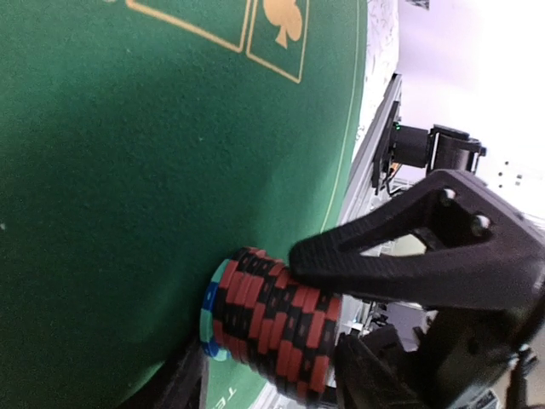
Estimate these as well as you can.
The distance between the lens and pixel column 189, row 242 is 82 mm.
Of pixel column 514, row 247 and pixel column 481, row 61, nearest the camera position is pixel column 514, row 247.
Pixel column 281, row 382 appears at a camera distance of 72 mm.
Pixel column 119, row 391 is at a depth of 64 mm.
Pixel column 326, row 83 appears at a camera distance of 151 mm.
